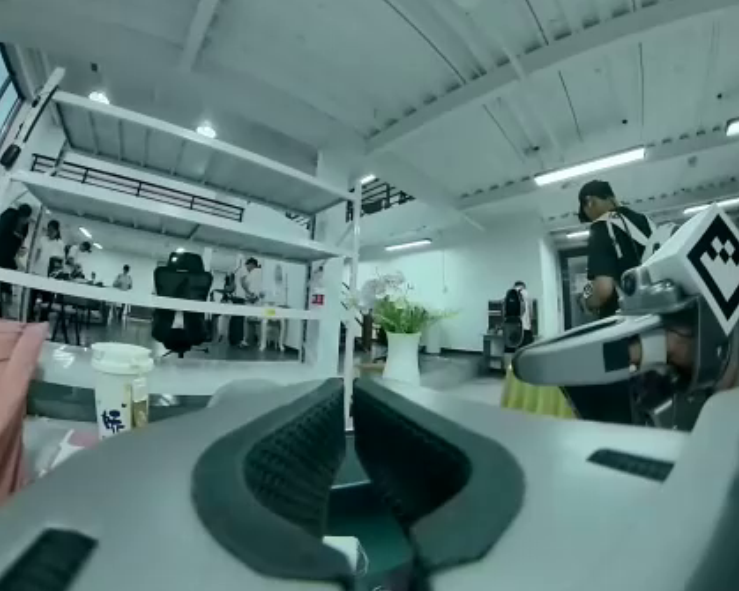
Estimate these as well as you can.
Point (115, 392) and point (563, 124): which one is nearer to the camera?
Point (115, 392) is closer.
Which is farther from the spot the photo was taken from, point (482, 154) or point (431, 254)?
The farther one is point (431, 254).
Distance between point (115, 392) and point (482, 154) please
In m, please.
Close to 3.51 meters.
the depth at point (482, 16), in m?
I'd say 0.98 meters.
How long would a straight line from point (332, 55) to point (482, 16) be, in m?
Best guess: 1.11 meters.
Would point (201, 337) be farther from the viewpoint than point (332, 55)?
Yes.
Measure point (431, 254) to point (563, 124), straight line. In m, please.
Around 3.26 meters.
